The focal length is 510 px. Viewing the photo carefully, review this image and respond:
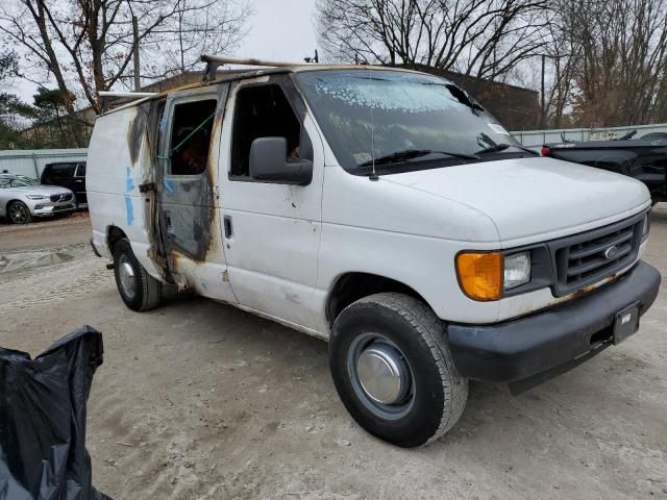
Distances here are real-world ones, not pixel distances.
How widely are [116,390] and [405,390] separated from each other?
2.19 metres

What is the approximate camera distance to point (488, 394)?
330 centimetres

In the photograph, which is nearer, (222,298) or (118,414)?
(118,414)

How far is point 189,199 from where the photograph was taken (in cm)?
392

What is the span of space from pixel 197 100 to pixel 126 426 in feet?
7.84

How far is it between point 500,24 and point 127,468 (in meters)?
31.4

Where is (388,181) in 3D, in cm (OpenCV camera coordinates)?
(28, -35, 259)

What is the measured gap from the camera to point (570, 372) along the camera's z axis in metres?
3.53

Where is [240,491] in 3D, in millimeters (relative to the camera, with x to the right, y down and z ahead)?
(-461, 1194, 2527)

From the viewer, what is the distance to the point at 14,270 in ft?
26.7

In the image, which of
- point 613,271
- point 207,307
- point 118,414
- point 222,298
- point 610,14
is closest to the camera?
point 613,271

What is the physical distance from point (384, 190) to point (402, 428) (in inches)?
48.9

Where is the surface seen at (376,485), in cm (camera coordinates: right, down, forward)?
(21, 115, 249)

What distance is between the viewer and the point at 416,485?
247 centimetres

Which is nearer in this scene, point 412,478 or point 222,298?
point 412,478

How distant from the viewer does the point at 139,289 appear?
5.16m

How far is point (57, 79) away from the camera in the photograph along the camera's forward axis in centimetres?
2308

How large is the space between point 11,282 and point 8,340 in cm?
273

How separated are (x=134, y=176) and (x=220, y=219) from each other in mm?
1462

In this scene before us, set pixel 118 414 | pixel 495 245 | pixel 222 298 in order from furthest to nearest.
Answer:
1. pixel 222 298
2. pixel 118 414
3. pixel 495 245

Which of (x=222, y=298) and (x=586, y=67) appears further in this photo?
(x=586, y=67)

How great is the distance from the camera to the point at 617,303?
2658 millimetres

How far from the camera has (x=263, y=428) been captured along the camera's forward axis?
305 cm
